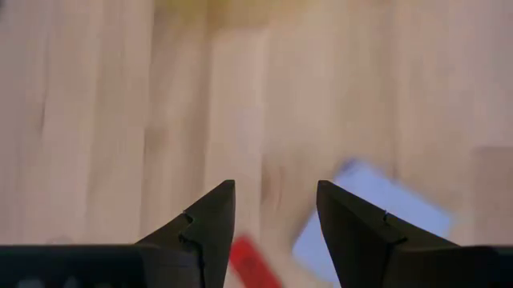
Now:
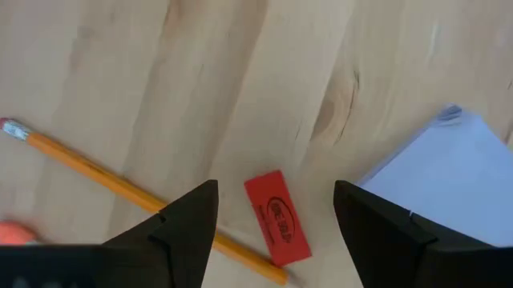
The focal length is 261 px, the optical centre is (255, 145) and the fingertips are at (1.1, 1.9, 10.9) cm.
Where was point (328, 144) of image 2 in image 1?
[273, 207]
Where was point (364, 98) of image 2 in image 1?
[288, 169]
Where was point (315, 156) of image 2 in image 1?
[266, 218]
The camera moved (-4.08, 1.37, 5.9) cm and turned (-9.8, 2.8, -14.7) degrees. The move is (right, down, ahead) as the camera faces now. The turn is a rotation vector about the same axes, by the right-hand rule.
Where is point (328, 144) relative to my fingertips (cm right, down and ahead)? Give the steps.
Same point in image 1: (273, 207)
Lens distortion: small
Corrected for the turn = (273, 207) rotated by (9.8, -2.8, 14.7) degrees = (250, 163)
Shift in x = 250 - 328 = -78 px
Pixels from centre = 250 - 255 = -5 px
Depth = (focal length × move right - pixels from centre × move ahead) / shift = (261 × (-4.08) - (-5) × 5.9) / (-78) = (-1064.88 - (-29.5)) / (-78) = -1035.38 / (-78) = 13.3 cm
Right of the camera = (x - centre x) × depth / focal length = (328 - 255) × 13.3 / 261 = 3.7 cm
Down from the camera = (y - centre y) × depth / focal length = (144 - 145) × 13.3 / 261 = -0.1 cm
From the fingertips = (right, down, depth) - fingertips = (3.7, -0.1, 13.3) - (1.1, 1.9, 10.9) = (2.6, -2.0, 2.4) cm
Is that point where the fingertips would close? no
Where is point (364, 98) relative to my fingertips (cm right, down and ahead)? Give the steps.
Same point in image 1: (288, 169)
Lens distortion: small
Corrected for the turn = (288, 169) rotated by (9.8, -2.8, 14.7) degrees = (274, 131)
Shift in x = 274 - 364 = -90 px
Pixels from centre = 274 - 255 = 19 px
Depth = (focal length × move right - pixels from centre × move ahead) / shift = (261 × (-4.08) - 19 × 5.9) / (-90) = (-1064.88 - 112.1) / (-90) = -1176.98 / (-90) = 13.1 cm
Right of the camera = (x - centre x) × depth / focal length = (364 - 255) × 13.1 / 261 = 5.5 cm
Down from the camera = (y - centre y) × depth / focal length = (98 - 145) × 13.1 / 261 = -2.4 cm
From the fingertips = (right, down, depth) - fingertips = (5.5, -2.4, 13.1) - (1.1, 1.9, 10.9) = (4.4, -4.3, 2.2) cm
Is that point where the fingertips would close? no
